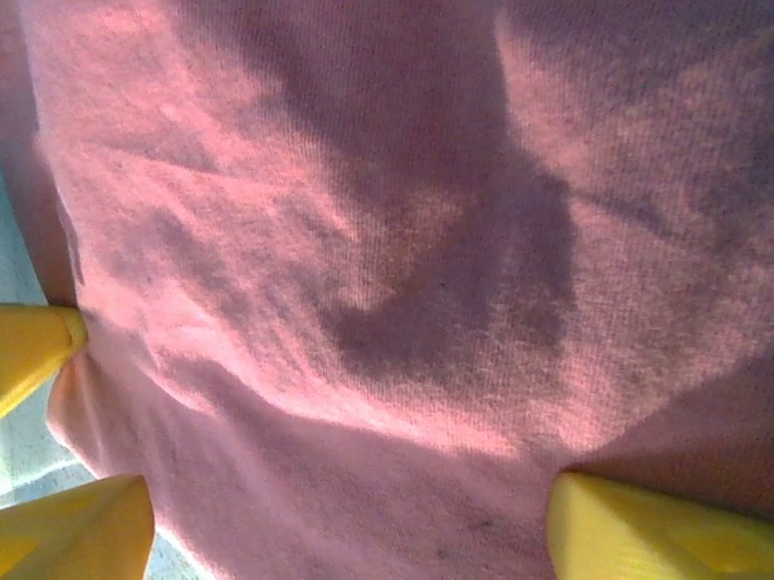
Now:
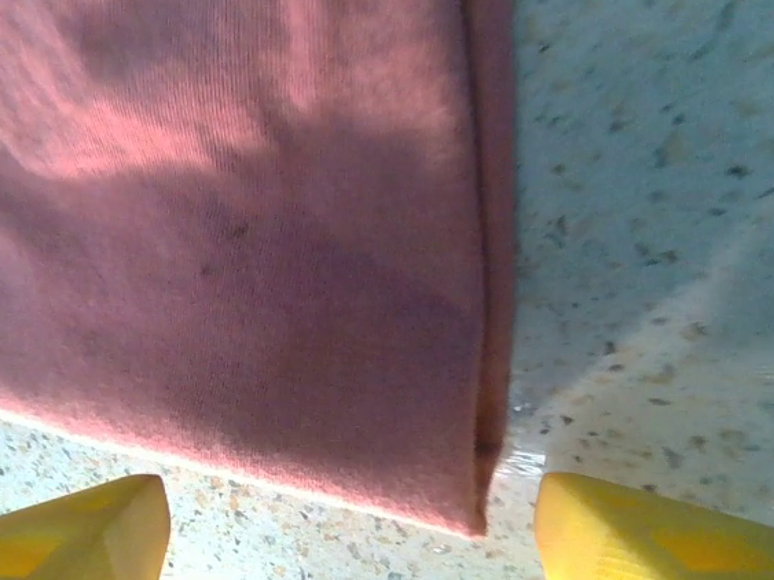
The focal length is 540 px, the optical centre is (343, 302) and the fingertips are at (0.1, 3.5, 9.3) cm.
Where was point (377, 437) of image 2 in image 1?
out of view
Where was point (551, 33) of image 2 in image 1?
out of view
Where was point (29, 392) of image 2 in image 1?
out of view
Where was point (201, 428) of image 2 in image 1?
out of view
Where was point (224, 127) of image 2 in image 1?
[479, 442]
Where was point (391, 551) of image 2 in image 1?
out of view
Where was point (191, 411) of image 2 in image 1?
out of view
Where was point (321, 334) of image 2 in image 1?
out of view
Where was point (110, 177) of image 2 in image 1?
[350, 431]
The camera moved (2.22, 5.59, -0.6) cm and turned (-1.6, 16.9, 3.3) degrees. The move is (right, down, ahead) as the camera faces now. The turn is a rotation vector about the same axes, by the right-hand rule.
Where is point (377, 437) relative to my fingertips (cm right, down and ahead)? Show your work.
In image 1: out of view, so can't triangulate
Depth by eye: about 10.7 cm
Right of the camera = (x - centre x) * depth / focal length = (377 - 343) * 10.7 / 540 = 0.7 cm
Down from the camera = (y - centre y) * depth / focal length = (437 - 302) * 10.7 / 540 = 2.7 cm
From the fingertips = (right, down, depth) - fingertips = (0.7, 2.7, 10.7) - (0.1, 3.5, 9.3) = (0.6, -0.8, 1.4) cm
Between the fingers? no
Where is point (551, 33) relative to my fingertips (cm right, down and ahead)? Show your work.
In image 1: out of view, so can't triangulate
Depth by eye: about 8.0 cm
Right of the camera = (x - centre x) * depth / focal length = (551 - 343) * 8.0 / 540 = 3.1 cm
Down from the camera = (y - centre y) * depth / focal length = (33 - 302) * 8.0 / 540 = -4.0 cm
From the fingertips = (right, down, depth) - fingertips = (3.1, -4.0, 8.0) - (0.1, 3.5, 9.3) = (3.0, -7.5, -1.3) cm
Between the fingers? no
